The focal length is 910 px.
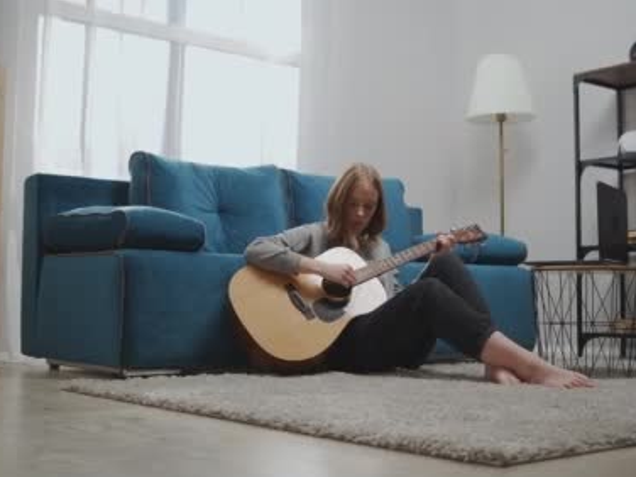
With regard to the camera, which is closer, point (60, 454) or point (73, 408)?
point (60, 454)

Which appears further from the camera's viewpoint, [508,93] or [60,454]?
[508,93]

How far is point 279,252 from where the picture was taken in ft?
8.44

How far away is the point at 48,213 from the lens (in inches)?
119

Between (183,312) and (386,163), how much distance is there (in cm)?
258

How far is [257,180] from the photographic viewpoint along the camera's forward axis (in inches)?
132

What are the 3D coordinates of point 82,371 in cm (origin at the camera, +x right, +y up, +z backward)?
(-77, -44, -305)

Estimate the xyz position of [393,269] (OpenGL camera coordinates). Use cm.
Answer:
(22, -9, -262)

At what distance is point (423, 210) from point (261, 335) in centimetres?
277

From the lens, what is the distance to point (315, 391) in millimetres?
2038

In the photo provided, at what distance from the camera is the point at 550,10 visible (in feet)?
15.9

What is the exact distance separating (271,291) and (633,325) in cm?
103

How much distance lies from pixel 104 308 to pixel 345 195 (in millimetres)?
766

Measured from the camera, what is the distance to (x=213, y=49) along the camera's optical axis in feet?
14.6

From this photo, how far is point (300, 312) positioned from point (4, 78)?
1717mm

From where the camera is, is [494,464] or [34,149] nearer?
[494,464]

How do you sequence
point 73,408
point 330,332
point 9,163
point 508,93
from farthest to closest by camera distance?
1. point 508,93
2. point 9,163
3. point 330,332
4. point 73,408

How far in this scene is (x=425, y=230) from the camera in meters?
5.23

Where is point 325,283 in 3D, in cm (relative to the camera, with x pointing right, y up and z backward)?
(2, -13, -258)

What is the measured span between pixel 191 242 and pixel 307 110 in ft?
6.79

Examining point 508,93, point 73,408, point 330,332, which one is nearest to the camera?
point 73,408

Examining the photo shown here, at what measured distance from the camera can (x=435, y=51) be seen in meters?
5.35

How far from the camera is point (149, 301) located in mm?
2590
